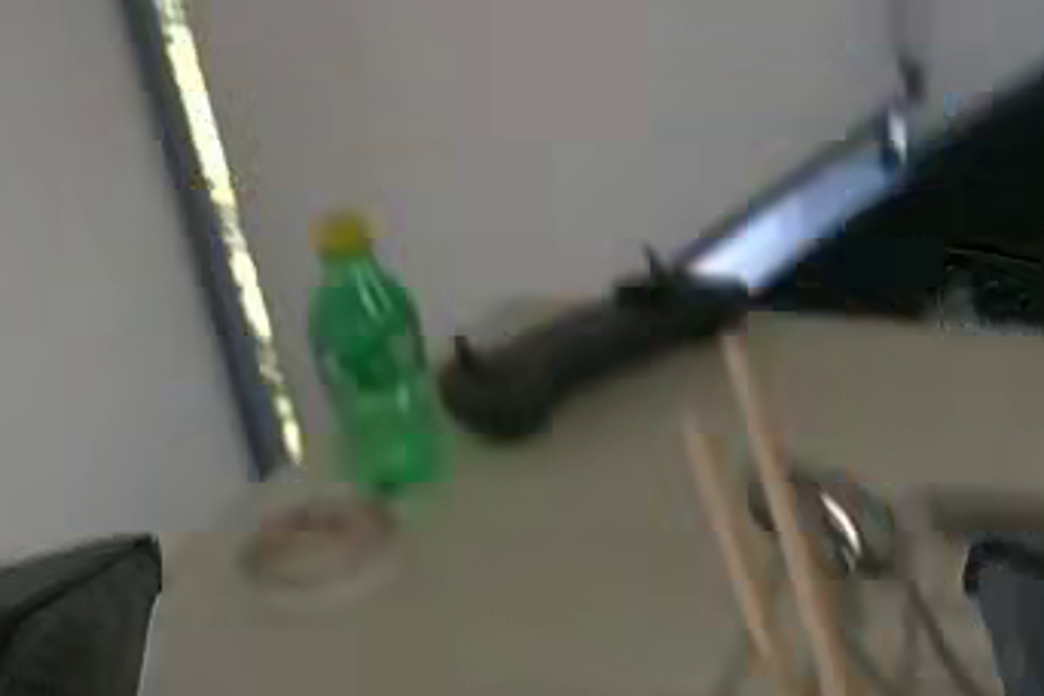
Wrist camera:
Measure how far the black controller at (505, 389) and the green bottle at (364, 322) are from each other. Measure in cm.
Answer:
10.6 centimetres
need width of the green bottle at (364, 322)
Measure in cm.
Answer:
5.9 centimetres
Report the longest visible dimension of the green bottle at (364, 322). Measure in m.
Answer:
0.160 metres
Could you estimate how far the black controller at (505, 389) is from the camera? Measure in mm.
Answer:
721 millimetres
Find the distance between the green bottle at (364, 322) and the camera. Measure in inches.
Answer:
25.8 inches
